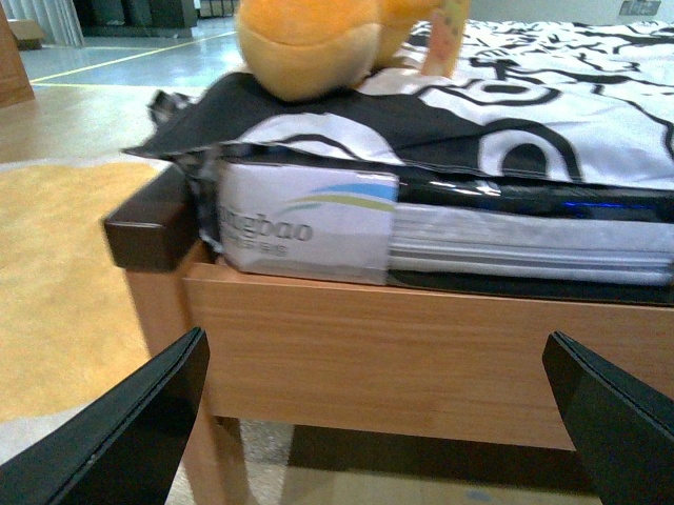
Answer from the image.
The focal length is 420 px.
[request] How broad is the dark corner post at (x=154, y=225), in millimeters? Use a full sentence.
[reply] Edge to edge, the dark corner post at (x=154, y=225) spans 62 mm.
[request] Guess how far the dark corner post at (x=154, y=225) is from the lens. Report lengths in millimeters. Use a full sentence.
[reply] Seen from the camera, the dark corner post at (x=154, y=225) lies at a depth of 251 mm.
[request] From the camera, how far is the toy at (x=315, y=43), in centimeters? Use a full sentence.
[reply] The depth of the toy at (x=315, y=43) is 25.9 cm.
